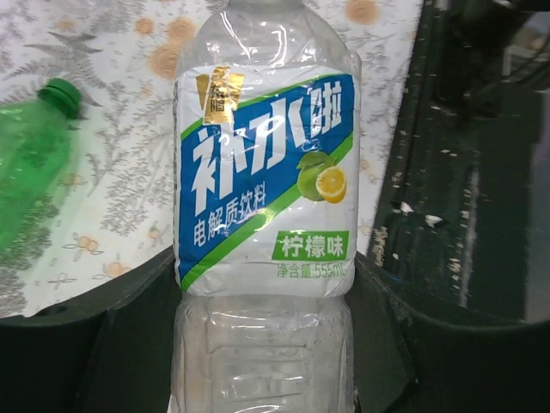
| farther object (the surface at (297, 126) | the surface at (436, 74)) | The surface at (436, 74) |
| farther object (the surface at (90, 70) | the surface at (84, 217)) | The surface at (90, 70) |
| farther object (the surface at (214, 169) | the surface at (101, 67)) | The surface at (101, 67) |
| estimated depth of the surface at (488, 210) | 0.310 m |
